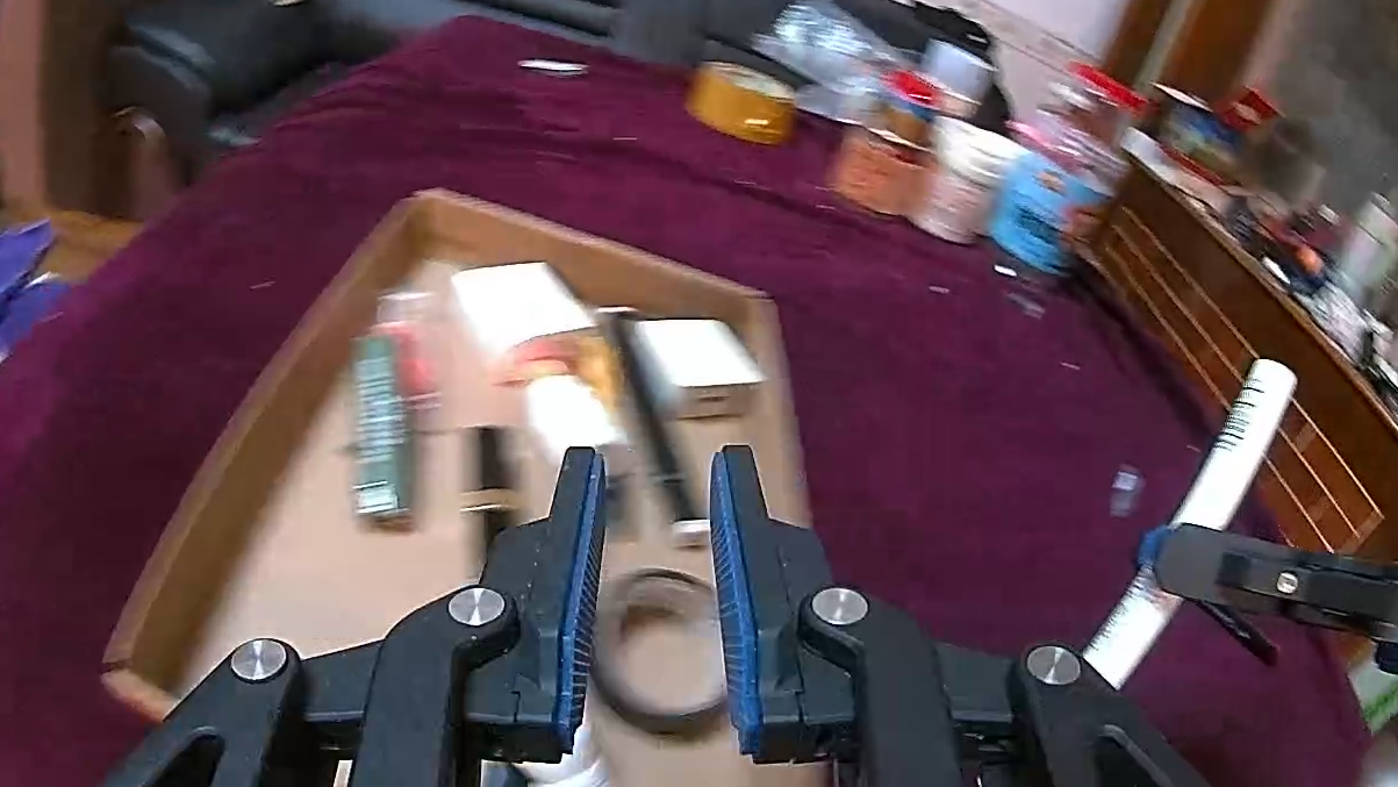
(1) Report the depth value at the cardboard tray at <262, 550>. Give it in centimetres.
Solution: 20.9 cm
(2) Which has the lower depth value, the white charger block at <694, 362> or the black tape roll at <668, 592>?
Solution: the black tape roll
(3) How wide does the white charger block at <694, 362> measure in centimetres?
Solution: 5.8 cm
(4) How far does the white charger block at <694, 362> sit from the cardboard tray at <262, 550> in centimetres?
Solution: 21.3 cm
